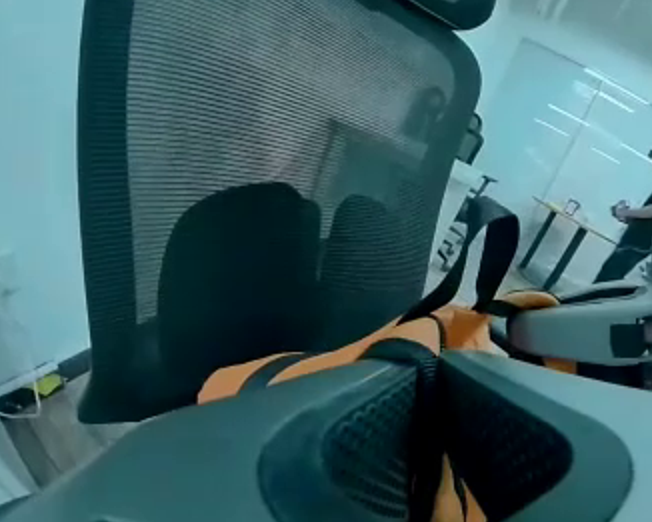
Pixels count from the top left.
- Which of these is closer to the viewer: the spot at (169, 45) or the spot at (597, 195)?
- The spot at (169, 45)
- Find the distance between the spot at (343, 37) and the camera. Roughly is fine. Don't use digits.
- Twenty-nine centimetres
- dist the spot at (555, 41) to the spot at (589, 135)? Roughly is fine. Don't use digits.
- One hundred nineteen centimetres
